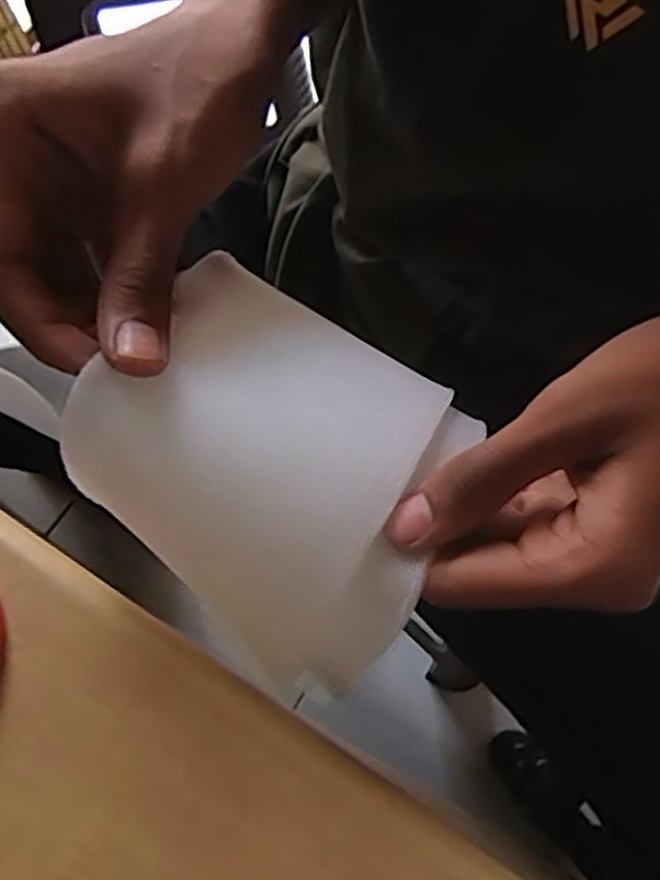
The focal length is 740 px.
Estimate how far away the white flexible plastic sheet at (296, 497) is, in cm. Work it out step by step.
Endpoints: (92, 358), (388, 647)
Actual span ≈ 11.9 cm
Apparent span = √((388 − 92)² + (647 − 358)²) = 414 px
Distance from the camera = focal length × actual span ÷ apparent span = 740 × 11.9 ÷ 414 = 21.3 cm
